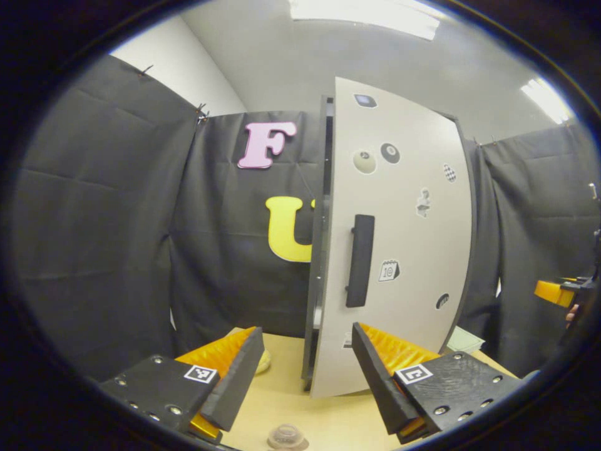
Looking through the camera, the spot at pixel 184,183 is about 0.927 metres away.
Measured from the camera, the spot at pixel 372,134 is 0.356 metres away.
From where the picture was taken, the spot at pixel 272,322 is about 0.819 metres away.
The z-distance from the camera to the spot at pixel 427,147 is 0.361 metres.
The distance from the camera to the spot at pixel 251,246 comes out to 0.851 metres.
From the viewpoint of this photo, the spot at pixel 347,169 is 0.350 metres away.
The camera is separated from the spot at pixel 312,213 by 0.861 metres.
